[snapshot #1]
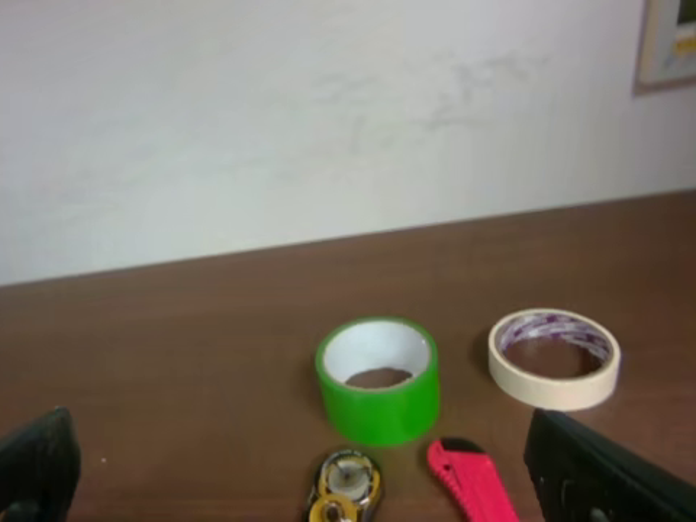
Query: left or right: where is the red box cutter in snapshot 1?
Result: right
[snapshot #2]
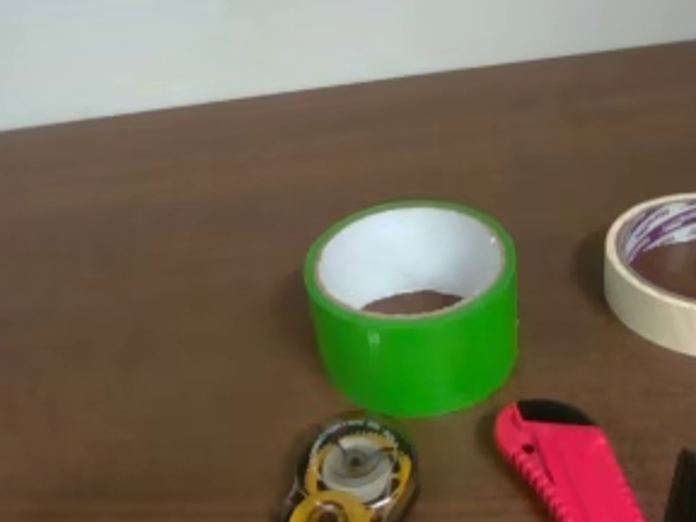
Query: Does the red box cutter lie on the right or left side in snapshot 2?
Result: right
